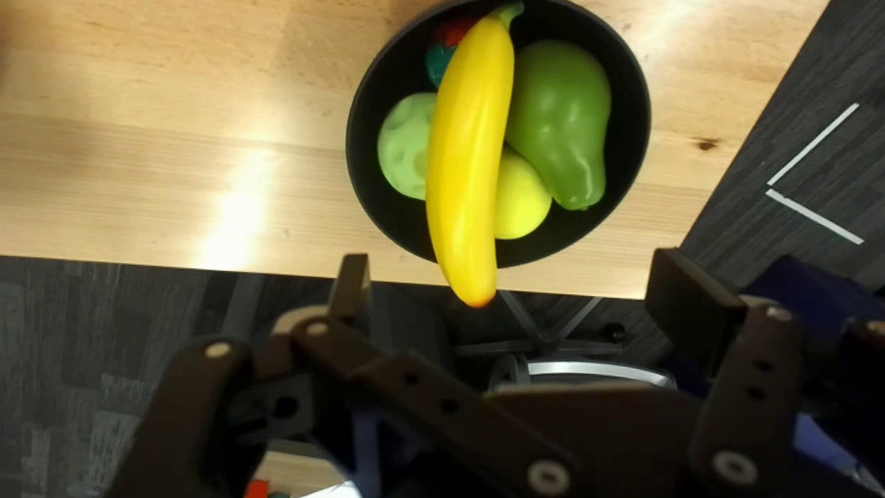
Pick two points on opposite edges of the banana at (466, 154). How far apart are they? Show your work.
Physical size ≈ 3.6 cm
Opposite edges: (427, 151), (501, 157)
Apparent size = √((501 - 427)² + (157 - 151)²) = 74 px
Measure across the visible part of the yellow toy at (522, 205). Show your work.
Physical size ≈ 4.8 cm
Opposite edges: (520, 237), (527, 162)
Apparent size = √((527 - 520)² + (237 - 162)²) = 75 px
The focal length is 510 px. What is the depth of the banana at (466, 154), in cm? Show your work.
Depth = focal length · physical size / apparent size = 510 · 3.6 / 74 = 24.8 cm
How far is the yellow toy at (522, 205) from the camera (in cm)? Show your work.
Depth = focal length · physical size / apparent size = 510 · 4.8 / 75 = 32.6 cm
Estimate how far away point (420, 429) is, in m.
0.08
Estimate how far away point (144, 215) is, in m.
0.38
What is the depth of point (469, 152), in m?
0.24
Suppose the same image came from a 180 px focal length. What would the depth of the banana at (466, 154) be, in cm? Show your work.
Depth = focal length · physical size / apparent size = 180 · 3.6 / 74 = 8.8 cm
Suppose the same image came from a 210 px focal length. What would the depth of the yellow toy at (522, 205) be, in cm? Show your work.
Depth = focal length · physical size / apparent size = 210 · 4.8 / 75 = 13.4 cm
